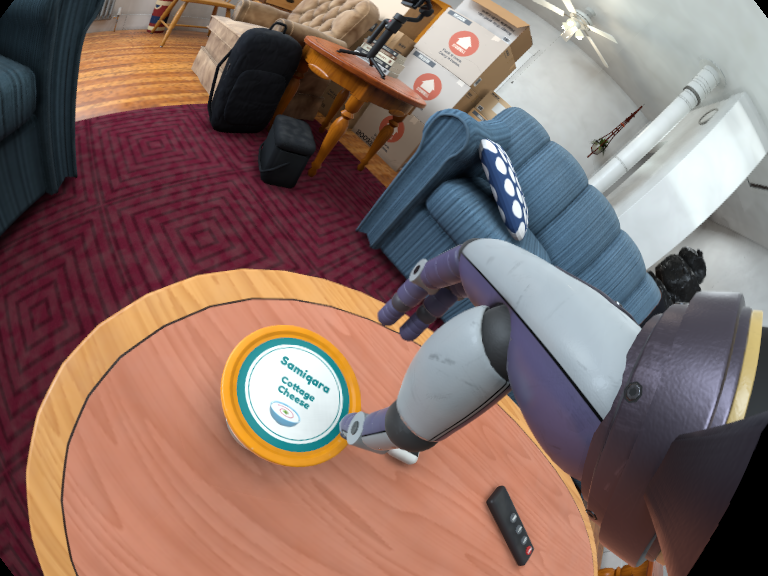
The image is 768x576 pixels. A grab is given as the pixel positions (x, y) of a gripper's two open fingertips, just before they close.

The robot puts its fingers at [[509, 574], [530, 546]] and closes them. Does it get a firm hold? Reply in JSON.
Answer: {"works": false, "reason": "off_balance"}

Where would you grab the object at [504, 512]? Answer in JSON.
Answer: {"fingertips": [[498, 548], [515, 503]]}

